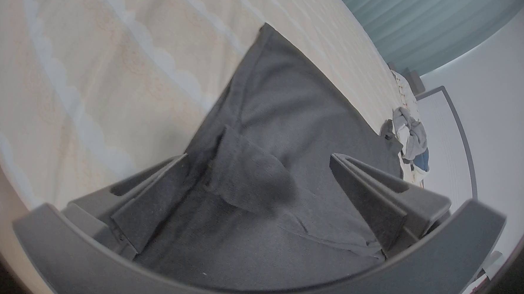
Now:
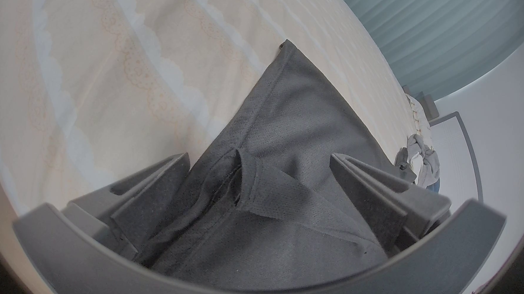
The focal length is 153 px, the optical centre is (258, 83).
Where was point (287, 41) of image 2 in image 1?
[266, 24]
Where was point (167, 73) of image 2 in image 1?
[160, 60]
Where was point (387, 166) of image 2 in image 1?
[371, 136]
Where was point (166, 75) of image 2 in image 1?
[160, 62]
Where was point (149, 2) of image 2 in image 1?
out of view
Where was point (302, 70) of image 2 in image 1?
[281, 49]
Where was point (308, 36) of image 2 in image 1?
[288, 18]
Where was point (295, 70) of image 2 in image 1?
[275, 49]
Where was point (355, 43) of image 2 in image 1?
[337, 23]
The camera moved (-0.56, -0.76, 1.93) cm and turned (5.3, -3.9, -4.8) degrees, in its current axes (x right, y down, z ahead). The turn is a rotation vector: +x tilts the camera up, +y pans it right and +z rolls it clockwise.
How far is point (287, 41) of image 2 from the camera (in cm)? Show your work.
Match in image 1: (266, 24)
Lens distortion: small
With the camera's turn undone = (266, 24) rotated by (-5.3, 3.9, 4.8) degrees = (280, 41)
Shift in x = 280 − 287 = -7 px, too small to triangulate
Depth ≈ 19.3 cm
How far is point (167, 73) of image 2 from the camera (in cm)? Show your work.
Match in image 1: (160, 60)
Lens distortion: too large to triangulate
Depth ≈ 10.0 cm
